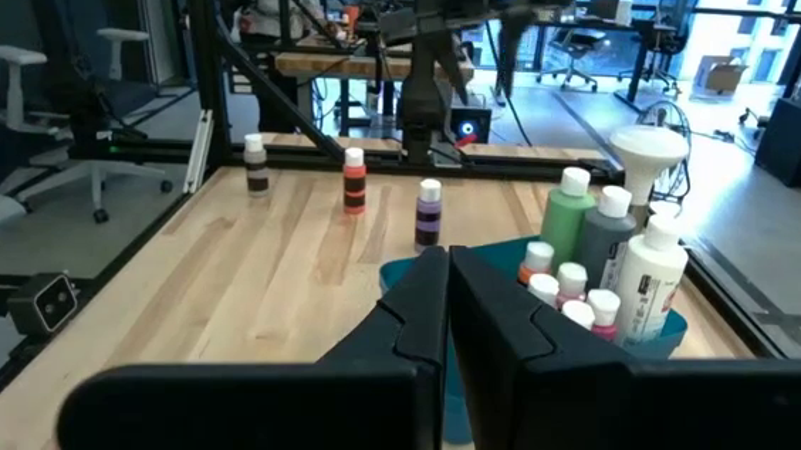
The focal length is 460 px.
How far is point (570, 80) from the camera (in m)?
4.568
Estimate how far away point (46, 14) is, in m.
0.730
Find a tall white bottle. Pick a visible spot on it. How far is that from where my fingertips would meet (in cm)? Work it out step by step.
Where the fingertips would meet: at (456, 271), depth ≈ 10.9 cm
Tall white bottle: at (656, 259), depth ≈ 39.1 cm
Ahead = object depth − fingertip depth = 39.1 − 10.9 = 28.2 cm
Right of the fingertips ≈ 19.8 cm
Down from the fingertips ≈ 3.8 cm
Total distance = √(ahead² + right² + down²) = √(28.2² + 19.8² + 3.8²) = 34.7 cm
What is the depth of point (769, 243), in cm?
216.9
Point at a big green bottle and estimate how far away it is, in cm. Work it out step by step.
Pixel: (571, 200)
Edge pixels: (545, 210), (581, 226)
Apparent size = √((581 − 545)² + (226 − 210)²) = 39 px
Actual size ≈ 4.1 cm
Distance from the camera = focal length × actual size ÷ apparent size = 460 × 4.1 ÷ 39 = 48.4 cm
